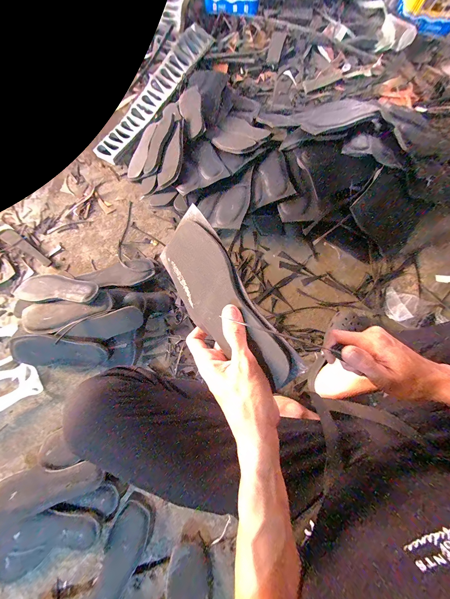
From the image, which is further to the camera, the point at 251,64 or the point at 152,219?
the point at 251,64

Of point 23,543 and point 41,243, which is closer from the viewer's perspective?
point 23,543

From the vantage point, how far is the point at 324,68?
0.91 meters

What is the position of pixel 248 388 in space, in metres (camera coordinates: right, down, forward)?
(0.023, 0.087, 0.216)

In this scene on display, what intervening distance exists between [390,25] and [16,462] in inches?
76.89

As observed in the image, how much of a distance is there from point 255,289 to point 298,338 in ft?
0.63

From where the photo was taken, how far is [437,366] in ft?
0.92

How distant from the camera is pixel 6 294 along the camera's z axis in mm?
681

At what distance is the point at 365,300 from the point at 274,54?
104.7cm

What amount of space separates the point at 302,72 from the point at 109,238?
1.02 meters

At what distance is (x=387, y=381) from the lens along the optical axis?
266 mm

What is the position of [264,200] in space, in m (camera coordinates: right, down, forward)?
(0.119, -0.297, 0.660)

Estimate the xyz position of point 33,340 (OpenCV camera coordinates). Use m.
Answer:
(-0.506, 0.107, 0.584)

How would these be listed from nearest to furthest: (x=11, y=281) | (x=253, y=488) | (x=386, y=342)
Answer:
(x=253, y=488) < (x=386, y=342) < (x=11, y=281)

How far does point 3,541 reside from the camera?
1.628 feet

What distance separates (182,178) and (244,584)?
83.3 centimetres

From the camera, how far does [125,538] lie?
524mm

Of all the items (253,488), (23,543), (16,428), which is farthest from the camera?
(16,428)

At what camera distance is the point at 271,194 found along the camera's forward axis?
0.65 meters

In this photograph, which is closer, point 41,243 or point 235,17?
point 41,243

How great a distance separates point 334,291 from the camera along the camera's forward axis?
685 millimetres

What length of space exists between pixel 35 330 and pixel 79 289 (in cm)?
16.1

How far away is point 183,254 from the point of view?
0.31 metres
